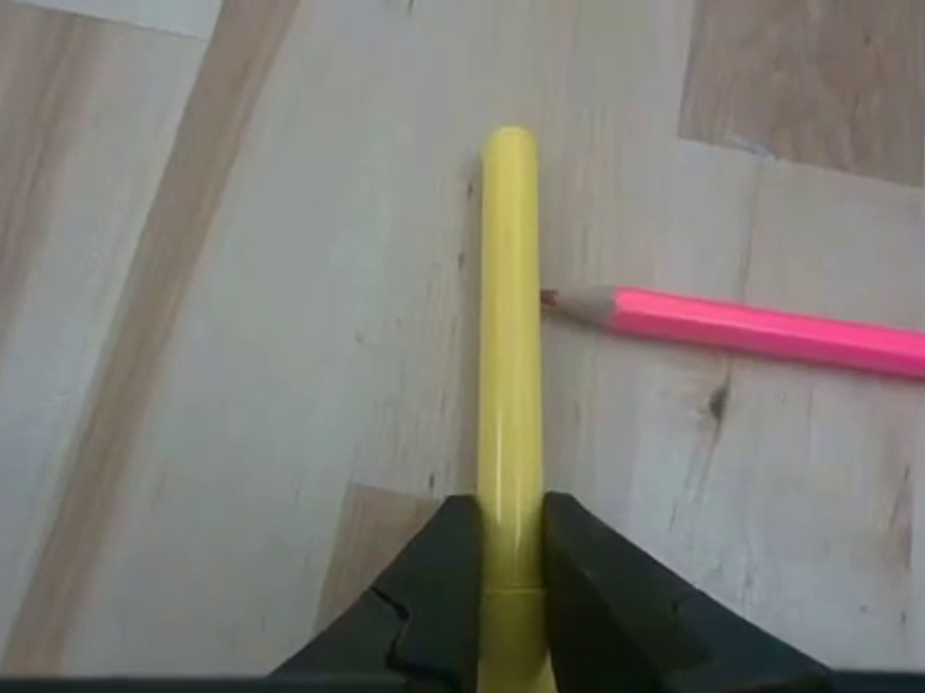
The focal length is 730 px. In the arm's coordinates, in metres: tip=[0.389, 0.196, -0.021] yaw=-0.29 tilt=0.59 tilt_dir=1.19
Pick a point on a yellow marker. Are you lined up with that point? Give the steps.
Yellow marker: at (510, 334)
Going straight down, the gripper lands at: (502, 526)
Offset right in the image ~ -0.001 m
Offset up in the image ~ 0.025 m
Image right, in the arm's axes = (cos(yaw), sin(yaw)) = (cos(-0.29), sin(-0.29)) = (0.958, -0.286)
Image up, in the arm's axes = (-sin(yaw), cos(yaw)) = (0.286, 0.958)
Move = offset right * image right + offset up * image up = -0.001 * (0.958, -0.286) + 0.025 * (0.286, 0.958) = (0.006, 0.024) m
New position = tip + move = (0.389, 0.196) + (0.006, 0.024) = (0.395, 0.220) m
Distance to move = sqrt(0.006**2 + 0.024**2) = 0.025 m
Lined up (within 0.02 m)? 0.025 >= 0.02, so no
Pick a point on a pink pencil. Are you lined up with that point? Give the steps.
Pink pencil: at (854, 347)
Going straight down, the gripper lands at: (502, 526)
Offset right in the image ~ 0.053 m
Offset up in the image ~ 0.026 m
Image right, in the arm's axes = (cos(yaw), sin(yaw)) = (cos(-0.29), sin(-0.29)) = (0.958, -0.286)
Image up, in the arm's axes = (-sin(yaw), cos(yaw)) = (0.286, 0.958)
Move = offset right * image right + offset up * image up = 0.053 * (0.958, -0.286) + 0.026 * (0.286, 0.958) = (0.058, 0.010) m
New position = tip + move = (0.389, 0.196) + (0.058, 0.010) = (0.447, 0.206) m
Distance to move = sqrt(0.058**2 + 0.010**2) = 0.059 m
Lined up (within 0.02 m)? 0.059 >= 0.02, so no
